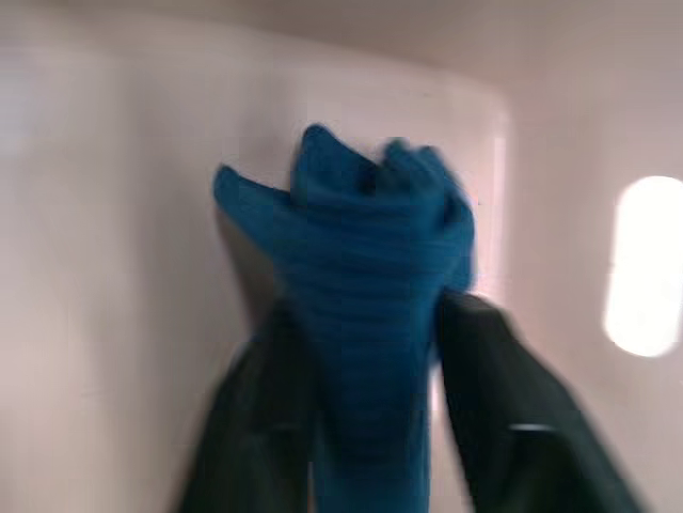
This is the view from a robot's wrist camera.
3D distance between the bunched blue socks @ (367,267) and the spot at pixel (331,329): 1.2 cm.
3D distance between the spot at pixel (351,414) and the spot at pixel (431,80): 11.7 cm.
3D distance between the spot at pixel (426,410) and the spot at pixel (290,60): 9.5 cm.
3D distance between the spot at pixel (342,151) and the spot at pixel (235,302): 5.0 cm.
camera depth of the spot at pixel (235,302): 11.1 cm.
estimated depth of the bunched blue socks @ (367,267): 7.1 cm.
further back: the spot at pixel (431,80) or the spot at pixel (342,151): The spot at pixel (431,80).
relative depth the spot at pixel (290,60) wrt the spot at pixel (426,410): 3.0 cm.
